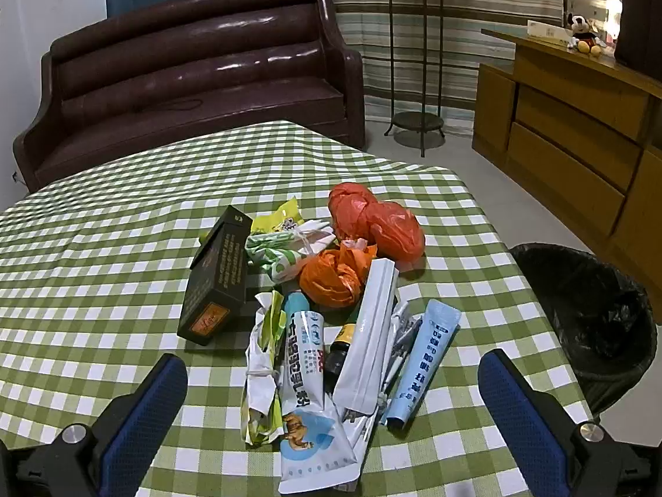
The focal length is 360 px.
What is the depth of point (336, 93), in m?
1.618
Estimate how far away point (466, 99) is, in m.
1.799
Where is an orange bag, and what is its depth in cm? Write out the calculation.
Pixel: (333, 277)
Opposite edges: (310, 261), (364, 281)
Size in pixels = √((364 − 310)² + (281 − 261)²) = 58 px
Real size ≈ 3.4 cm
Depth = focal length × real size / size in pixels = 360 × 3.4 / 58 = 21.1 cm
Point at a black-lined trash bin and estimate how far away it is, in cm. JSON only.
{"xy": [599, 314], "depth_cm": 36.6}
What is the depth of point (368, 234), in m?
0.252
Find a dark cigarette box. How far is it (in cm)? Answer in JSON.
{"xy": [213, 298], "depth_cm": 18.3}
